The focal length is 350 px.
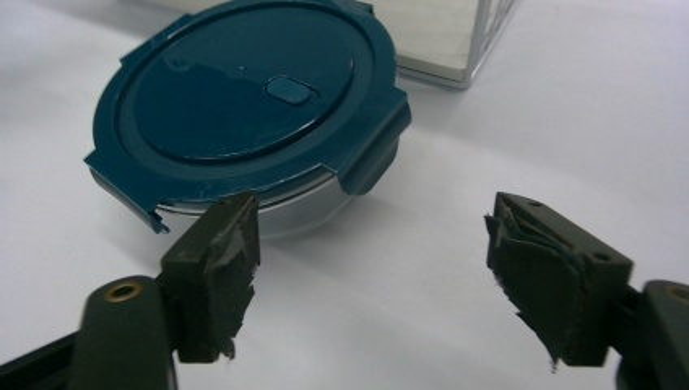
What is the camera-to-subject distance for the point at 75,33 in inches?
13.85

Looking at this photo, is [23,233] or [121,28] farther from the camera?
[121,28]

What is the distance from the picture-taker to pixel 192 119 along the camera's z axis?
0.16 metres

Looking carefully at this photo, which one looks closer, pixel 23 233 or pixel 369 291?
pixel 369 291

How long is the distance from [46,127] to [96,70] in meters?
0.07

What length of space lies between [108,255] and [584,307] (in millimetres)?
234

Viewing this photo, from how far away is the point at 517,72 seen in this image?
245 mm

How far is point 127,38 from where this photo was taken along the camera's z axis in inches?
13.27

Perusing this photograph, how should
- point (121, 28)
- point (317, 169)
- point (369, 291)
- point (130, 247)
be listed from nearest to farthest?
point (317, 169) < point (369, 291) < point (130, 247) < point (121, 28)

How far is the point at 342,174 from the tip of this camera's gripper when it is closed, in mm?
29

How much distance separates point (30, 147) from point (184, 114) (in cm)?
19.8

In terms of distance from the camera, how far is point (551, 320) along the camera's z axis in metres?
0.08

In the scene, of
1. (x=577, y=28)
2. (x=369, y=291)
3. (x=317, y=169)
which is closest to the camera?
(x=317, y=169)

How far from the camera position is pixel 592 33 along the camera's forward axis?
0.26 metres

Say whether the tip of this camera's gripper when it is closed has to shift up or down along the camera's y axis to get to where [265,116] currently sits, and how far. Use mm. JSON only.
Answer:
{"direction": "up", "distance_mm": 41}

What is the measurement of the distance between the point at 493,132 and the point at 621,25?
0.14 m

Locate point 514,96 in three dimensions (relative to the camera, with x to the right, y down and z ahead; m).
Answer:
(0.113, -0.065, 0.233)

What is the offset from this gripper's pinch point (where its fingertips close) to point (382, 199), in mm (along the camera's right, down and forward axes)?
(14, -4, 92)

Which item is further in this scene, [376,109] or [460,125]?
[460,125]

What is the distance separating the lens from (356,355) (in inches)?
6.34

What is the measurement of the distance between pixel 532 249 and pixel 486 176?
0.13 metres

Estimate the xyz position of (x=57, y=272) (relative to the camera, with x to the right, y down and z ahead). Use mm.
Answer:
(-168, 46, 206)

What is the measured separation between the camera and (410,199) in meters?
0.20

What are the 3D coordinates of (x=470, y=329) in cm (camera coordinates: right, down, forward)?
(5.8, 6.2, 16.1)

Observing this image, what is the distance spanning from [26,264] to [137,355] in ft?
0.75

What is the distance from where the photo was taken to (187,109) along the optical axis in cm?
16.3

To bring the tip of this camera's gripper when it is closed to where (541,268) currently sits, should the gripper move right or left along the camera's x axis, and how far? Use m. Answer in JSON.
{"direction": "right", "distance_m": 0.035}
